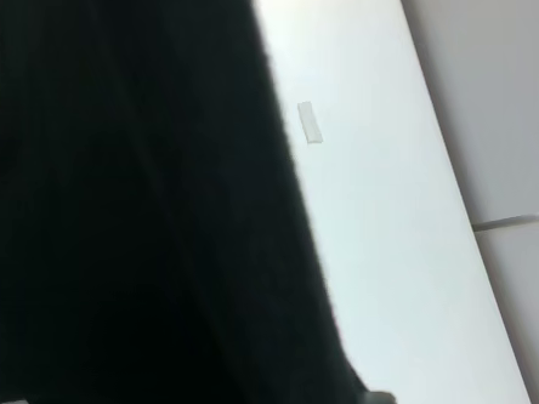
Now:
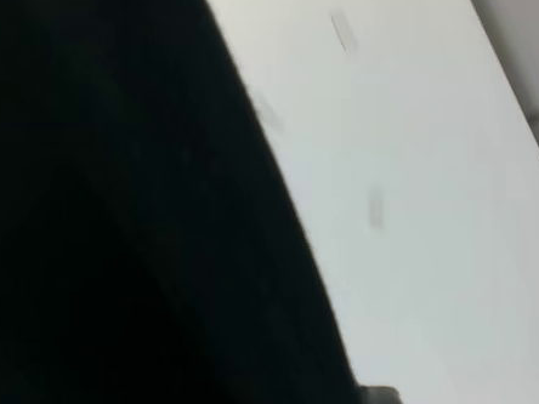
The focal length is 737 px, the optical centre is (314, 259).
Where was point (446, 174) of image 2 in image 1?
[389, 266]
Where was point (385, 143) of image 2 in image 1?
[336, 231]
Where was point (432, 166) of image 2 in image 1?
[378, 258]
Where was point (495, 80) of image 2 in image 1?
[446, 184]
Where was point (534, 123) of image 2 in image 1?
[477, 230]
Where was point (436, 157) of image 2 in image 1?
[382, 249]
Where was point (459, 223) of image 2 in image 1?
[396, 314]
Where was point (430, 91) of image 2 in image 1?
[384, 188]
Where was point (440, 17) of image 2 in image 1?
[401, 121]
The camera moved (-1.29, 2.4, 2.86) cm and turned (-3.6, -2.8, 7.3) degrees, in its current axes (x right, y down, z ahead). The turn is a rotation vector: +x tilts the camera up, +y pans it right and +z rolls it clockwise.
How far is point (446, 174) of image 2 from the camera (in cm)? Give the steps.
Match in image 1: (389, 266)
Lens distortion: small
Without the rotation = (389, 266) rotated by (3.6, 2.8, -7.3) degrees = (423, 208)
Shift in y = 208 - 174 = 34 px
Pixels from centre = 208 - 259 = -51 px
Depth = (focal length * move down - pixels from centre * move ahead) / shift = (737 * 2.4 - (-51) * 2.86) / 34 = (1768.8 - (-145.86)) / 34 = 1914.66 / 34 = 56.3 cm
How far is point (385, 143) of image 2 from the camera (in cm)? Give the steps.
Match in image 1: (336, 231)
Lens distortion: small
Without the rotation = (336, 231) rotated by (3.6, 2.8, -7.3) degrees = (365, 180)
Shift in y = 180 - 143 = 37 px
Pixels from centre = 180 - 259 = -79 px
Depth = (focal length * move down - pixels from centre * move ahead) / shift = (737 * 2.4 - (-79) * 2.86) / 37 = (1768.8 - (-225.94)) / 37 = 1994.74 / 37 = 53.9 cm
